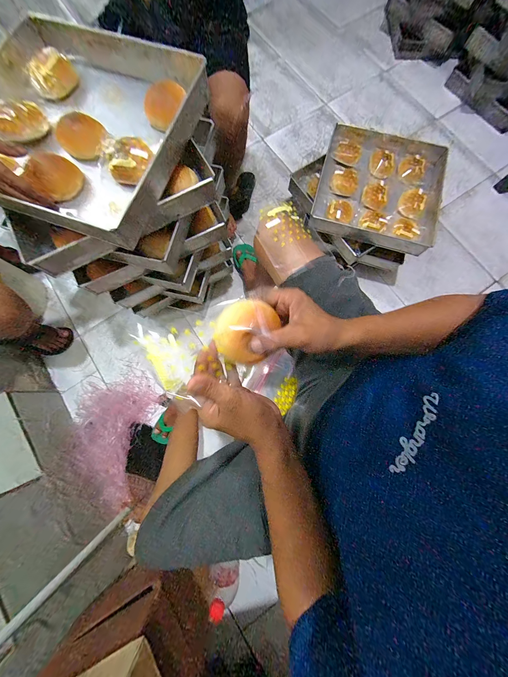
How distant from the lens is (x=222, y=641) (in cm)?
49.8

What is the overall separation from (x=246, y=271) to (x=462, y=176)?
117.6cm

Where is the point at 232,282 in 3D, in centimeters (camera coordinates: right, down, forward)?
(-9.5, -25.0, 101.4)

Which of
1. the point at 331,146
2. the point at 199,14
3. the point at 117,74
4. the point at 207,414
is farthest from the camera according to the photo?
the point at 331,146

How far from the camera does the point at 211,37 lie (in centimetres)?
65.0

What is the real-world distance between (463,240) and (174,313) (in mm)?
1350

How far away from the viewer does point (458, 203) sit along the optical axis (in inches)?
43.55

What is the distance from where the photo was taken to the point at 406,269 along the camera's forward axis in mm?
1001

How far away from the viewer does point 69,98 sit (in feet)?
1.845

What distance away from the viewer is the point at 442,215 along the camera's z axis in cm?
108.8

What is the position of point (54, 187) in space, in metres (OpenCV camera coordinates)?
(-0.393, -0.297, 0.450)

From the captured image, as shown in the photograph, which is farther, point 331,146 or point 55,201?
point 331,146

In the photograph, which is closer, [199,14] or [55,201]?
[55,201]

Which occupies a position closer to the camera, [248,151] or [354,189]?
[354,189]

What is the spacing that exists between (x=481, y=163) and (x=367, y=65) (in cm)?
87.0

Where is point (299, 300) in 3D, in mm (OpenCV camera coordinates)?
(58, -49, 292)

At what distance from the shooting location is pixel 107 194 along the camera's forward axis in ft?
1.546

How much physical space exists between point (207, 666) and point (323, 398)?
0.583 m

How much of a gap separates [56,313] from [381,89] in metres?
2.023

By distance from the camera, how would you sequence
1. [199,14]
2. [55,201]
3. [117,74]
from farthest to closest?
[199,14]
[117,74]
[55,201]

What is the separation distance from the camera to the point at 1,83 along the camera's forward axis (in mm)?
500

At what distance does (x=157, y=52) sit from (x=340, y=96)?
4.191 ft

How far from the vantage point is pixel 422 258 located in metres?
1.027
